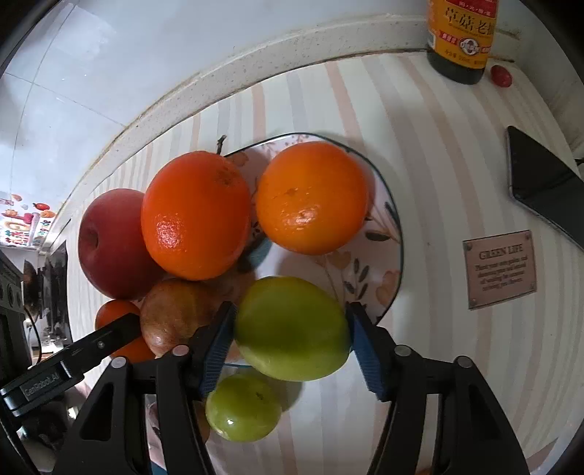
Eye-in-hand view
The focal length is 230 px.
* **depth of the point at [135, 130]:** 9.0 inches.
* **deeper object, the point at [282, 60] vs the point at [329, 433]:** The point at [282, 60].
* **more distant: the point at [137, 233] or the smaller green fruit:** The point at [137, 233].
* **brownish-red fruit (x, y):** [175, 314]
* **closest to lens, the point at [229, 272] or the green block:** No green block in view.
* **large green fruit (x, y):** [292, 329]
